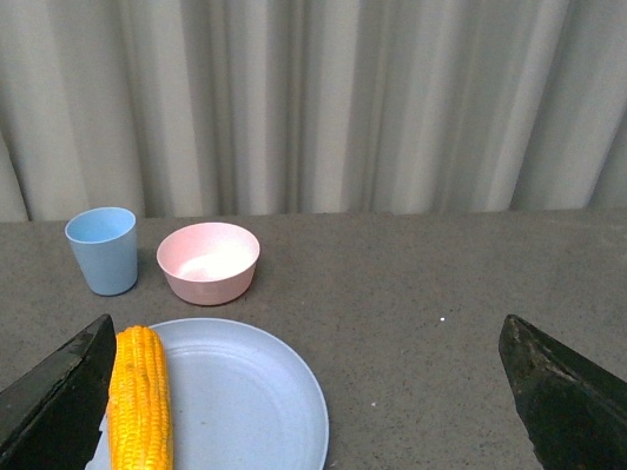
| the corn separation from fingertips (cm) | 28.5 |
